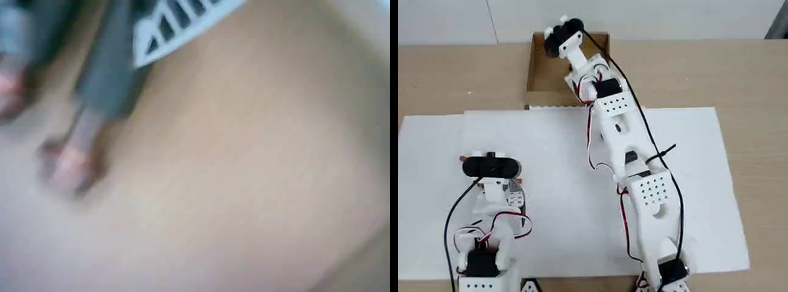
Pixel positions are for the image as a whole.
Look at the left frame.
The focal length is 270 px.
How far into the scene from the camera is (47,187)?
0.177 m

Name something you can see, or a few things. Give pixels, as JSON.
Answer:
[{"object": "grey sleeve", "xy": [107, 73]}, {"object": "box floor", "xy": [243, 170]}]
